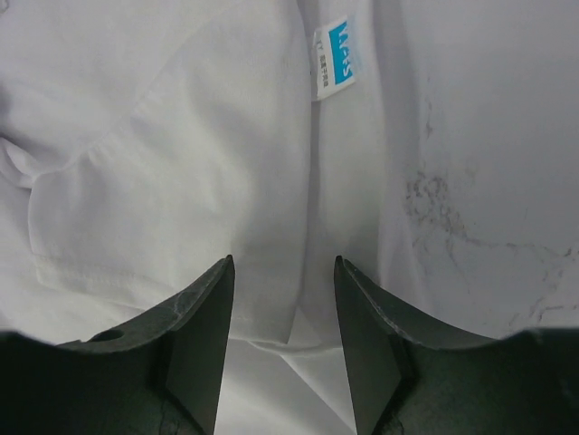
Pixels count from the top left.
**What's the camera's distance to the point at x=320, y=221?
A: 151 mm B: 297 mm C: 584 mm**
A

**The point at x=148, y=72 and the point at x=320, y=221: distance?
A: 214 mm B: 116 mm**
B

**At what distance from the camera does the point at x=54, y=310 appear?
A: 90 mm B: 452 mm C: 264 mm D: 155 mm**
C

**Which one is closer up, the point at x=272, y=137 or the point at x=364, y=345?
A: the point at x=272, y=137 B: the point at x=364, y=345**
B

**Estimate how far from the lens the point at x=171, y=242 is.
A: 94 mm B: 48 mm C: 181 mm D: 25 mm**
C

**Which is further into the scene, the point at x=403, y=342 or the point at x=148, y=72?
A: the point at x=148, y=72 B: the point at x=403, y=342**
A

